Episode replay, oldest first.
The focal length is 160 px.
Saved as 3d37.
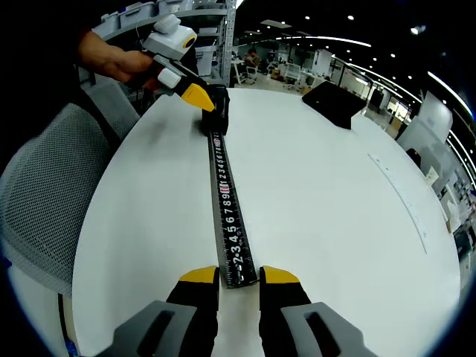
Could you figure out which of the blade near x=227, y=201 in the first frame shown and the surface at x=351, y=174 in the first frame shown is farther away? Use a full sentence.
Looking at the blade near x=227, y=201 in the first frame shown and the surface at x=351, y=174 in the first frame shown, the one further back is the surface at x=351, y=174 in the first frame shown.
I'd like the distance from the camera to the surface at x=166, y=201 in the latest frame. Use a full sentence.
The surface at x=166, y=201 in the latest frame appears at a camera distance of 166 mm.
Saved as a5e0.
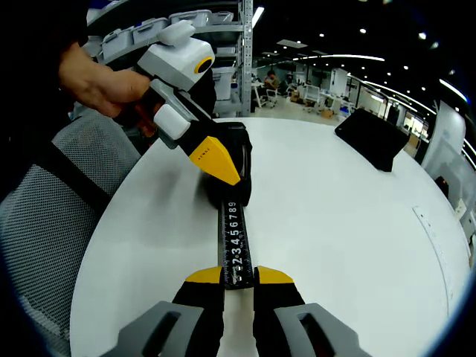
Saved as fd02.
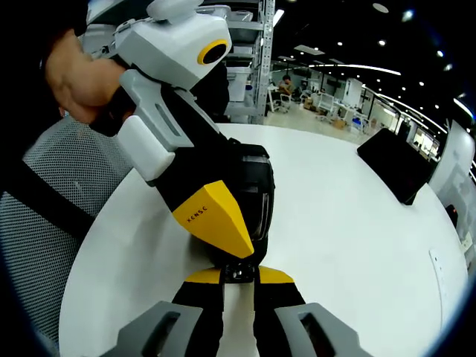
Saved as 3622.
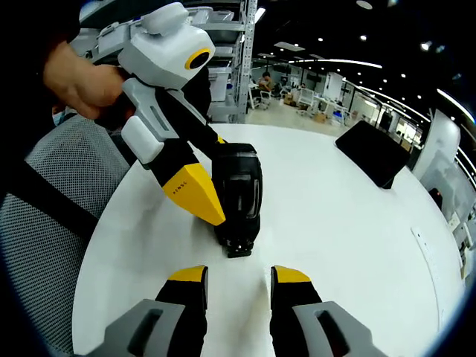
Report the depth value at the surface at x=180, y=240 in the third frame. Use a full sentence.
The z-distance from the camera to the surface at x=180, y=240 in the third frame is 148 mm.
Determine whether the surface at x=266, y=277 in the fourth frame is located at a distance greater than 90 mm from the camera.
yes
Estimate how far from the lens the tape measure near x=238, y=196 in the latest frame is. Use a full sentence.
Looking through the camera, the tape measure near x=238, y=196 in the latest frame is about 131 mm away.
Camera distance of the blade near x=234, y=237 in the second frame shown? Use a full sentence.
Measured from the camera, the blade near x=234, y=237 in the second frame shown is 132 mm away.
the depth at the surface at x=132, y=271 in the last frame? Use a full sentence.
The camera depth at the surface at x=132, y=271 in the last frame is 120 mm.
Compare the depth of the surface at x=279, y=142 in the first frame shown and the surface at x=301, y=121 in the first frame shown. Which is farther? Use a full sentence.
As for the surface at x=279, y=142 in the first frame shown and the surface at x=301, y=121 in the first frame shown, the farther away is the surface at x=301, y=121 in the first frame shown.
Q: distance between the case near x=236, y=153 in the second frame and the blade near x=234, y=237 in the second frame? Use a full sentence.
The actual distance between the case near x=236, y=153 in the second frame and the blade near x=234, y=237 in the second frame is close to 81 mm.
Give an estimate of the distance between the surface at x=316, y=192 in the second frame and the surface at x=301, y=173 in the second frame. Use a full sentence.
Measured in 3D, the distance from the surface at x=316, y=192 in the second frame to the surface at x=301, y=173 in the second frame is 47 mm.
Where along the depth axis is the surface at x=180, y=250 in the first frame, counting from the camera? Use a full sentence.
The z-distance from the camera to the surface at x=180, y=250 in the first frame is 132 mm.
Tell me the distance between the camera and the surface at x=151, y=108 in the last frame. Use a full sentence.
The camera is separated from the surface at x=151, y=108 in the last frame by 85 mm.
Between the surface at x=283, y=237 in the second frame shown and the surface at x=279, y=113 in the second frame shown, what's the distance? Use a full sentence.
The distance separating the surface at x=283, y=237 in the second frame shown and the surface at x=279, y=113 in the second frame shown is roughly 3496 mm.
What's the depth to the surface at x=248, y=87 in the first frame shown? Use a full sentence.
The distance from the camera to the surface at x=248, y=87 in the first frame shown comes out to 2942 mm.
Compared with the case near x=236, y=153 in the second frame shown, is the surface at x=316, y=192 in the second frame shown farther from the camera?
yes
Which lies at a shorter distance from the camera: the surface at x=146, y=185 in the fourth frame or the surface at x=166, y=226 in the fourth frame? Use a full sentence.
Between the surface at x=146, y=185 in the fourth frame and the surface at x=166, y=226 in the fourth frame, the one that comes first in depth is the surface at x=166, y=226 in the fourth frame.
